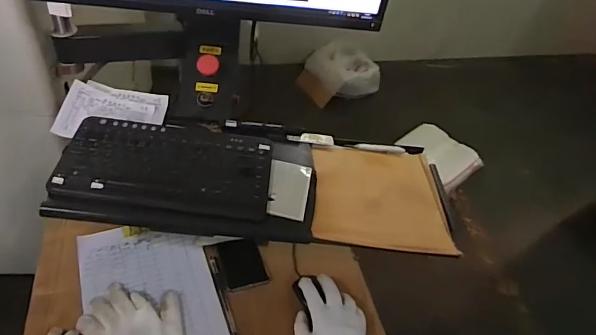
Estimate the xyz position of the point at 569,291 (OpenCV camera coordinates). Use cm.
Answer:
(103.8, 47.4, 185.0)

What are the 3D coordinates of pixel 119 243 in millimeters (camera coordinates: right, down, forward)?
(-323, 137, 752)

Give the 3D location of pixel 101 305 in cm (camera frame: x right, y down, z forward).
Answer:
(-31.3, 21.9, 66.5)

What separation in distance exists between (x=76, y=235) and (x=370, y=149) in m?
0.544

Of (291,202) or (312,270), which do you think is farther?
(312,270)

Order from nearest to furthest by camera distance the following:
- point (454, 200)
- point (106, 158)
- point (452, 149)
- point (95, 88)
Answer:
point (106, 158) → point (95, 88) → point (452, 149) → point (454, 200)

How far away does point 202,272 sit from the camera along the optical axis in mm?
738

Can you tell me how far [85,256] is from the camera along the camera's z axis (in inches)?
28.10

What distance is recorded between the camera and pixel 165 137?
0.677 m

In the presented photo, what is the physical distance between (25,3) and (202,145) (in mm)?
404

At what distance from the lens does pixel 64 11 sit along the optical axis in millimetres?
689

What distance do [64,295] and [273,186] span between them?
38.5cm

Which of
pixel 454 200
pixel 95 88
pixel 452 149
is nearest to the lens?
pixel 95 88

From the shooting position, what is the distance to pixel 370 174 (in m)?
0.733

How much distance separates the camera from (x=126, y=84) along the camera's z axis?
4.889ft

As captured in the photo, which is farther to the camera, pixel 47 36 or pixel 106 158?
pixel 47 36

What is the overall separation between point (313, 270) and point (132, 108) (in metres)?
0.421

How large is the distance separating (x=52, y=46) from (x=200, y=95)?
31.4cm

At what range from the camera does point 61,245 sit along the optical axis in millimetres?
727

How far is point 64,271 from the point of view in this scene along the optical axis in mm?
688

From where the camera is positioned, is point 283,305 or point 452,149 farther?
point 452,149

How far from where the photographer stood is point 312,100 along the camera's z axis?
2.235 metres

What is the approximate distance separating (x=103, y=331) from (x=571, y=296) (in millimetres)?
1818
